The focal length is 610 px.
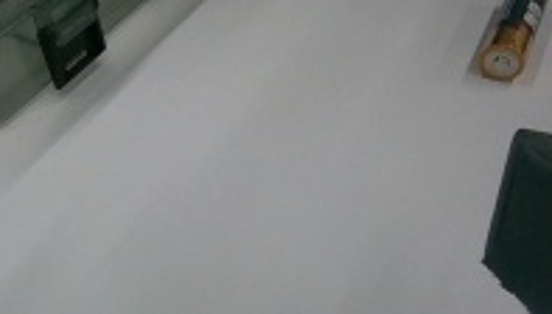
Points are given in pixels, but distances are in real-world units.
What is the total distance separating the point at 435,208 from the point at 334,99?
5.6cm

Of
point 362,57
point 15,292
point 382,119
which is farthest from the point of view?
point 362,57

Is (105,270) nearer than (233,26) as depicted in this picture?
Yes

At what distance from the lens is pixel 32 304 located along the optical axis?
0.505 feet

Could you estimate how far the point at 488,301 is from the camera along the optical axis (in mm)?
161

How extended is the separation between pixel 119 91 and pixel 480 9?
0.15m

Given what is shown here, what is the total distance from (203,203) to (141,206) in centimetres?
1.9

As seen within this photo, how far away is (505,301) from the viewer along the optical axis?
0.16 meters

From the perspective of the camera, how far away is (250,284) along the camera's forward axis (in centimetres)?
16.2

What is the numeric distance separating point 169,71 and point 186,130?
0.04m

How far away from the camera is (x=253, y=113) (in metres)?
0.21

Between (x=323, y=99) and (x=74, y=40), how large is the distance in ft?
0.30

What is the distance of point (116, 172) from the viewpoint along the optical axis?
191mm

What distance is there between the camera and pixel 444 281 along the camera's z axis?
16.5cm

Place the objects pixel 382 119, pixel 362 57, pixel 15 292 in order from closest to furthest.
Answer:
1. pixel 15 292
2. pixel 382 119
3. pixel 362 57

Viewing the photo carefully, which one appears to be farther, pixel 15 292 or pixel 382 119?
pixel 382 119

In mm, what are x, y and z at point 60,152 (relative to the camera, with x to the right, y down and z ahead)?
(-73, -2, 196)

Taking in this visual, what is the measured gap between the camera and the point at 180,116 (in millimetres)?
211

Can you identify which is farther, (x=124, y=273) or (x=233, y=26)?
(x=233, y=26)

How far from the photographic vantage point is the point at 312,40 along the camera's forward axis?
244mm

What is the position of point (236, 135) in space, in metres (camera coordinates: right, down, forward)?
(-0.014, -0.007, 0.204)

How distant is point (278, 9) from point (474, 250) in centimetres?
13.4

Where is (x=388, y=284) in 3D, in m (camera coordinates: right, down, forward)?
(0.028, 0.033, 0.164)
